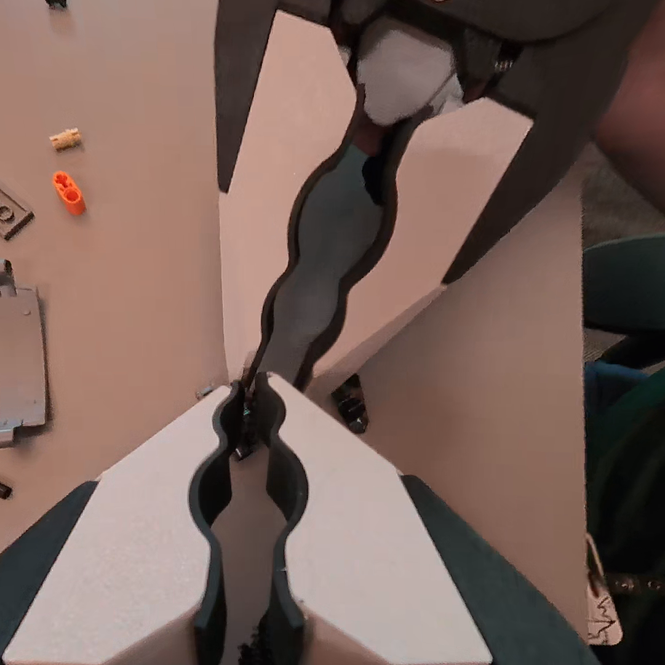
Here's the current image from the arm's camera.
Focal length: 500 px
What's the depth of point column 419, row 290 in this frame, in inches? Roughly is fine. Approximately 6 in.
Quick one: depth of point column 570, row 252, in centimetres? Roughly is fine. Approximately 26 cm.
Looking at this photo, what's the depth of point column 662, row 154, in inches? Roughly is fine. Approximately 11 in.
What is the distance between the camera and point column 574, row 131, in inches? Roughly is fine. Approximately 5 in.
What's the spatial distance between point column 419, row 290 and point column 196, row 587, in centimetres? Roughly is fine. Approximately 10 cm.
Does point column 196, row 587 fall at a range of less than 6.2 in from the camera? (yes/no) Yes.
